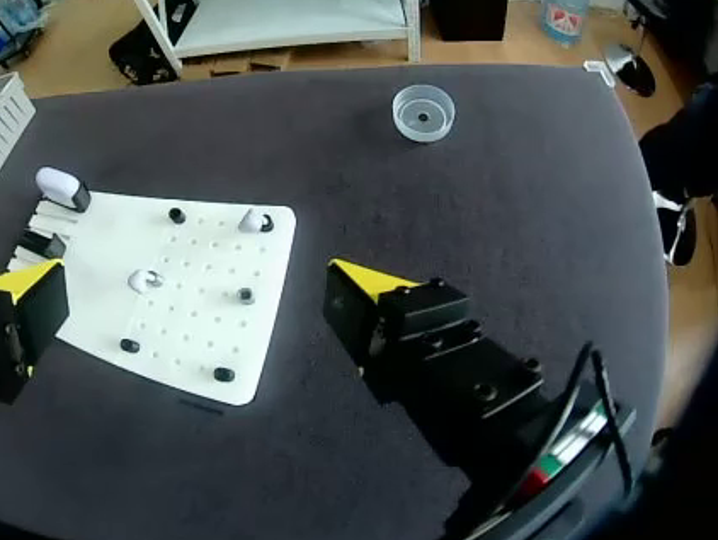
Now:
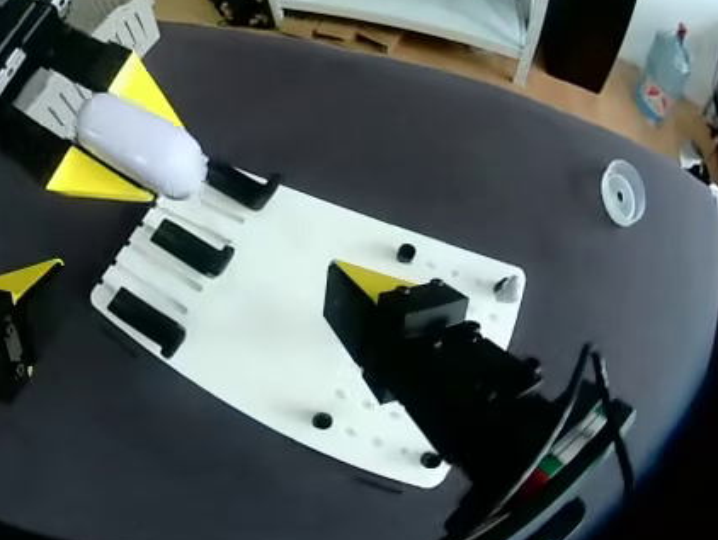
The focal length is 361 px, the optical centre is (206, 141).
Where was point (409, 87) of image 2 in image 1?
[197, 98]
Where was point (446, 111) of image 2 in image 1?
[225, 106]
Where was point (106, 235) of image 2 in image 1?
[4, 257]
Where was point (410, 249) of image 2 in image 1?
[179, 212]
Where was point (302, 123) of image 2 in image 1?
[118, 148]
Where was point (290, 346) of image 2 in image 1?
[107, 298]
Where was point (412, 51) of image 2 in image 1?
[305, 63]
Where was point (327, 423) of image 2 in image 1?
[133, 348]
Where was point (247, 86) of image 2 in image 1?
[86, 132]
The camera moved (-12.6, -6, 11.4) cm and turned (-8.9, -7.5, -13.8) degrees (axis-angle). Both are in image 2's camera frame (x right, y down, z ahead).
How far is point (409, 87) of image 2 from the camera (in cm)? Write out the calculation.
Match in image 1: (197, 98)
Lens distortion: too large to triangulate
Estimated depth ≈ 29.8 cm
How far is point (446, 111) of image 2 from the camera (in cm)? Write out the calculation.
Match in image 1: (225, 106)
Lens distortion: too large to triangulate
Estimated depth ≈ 27.0 cm
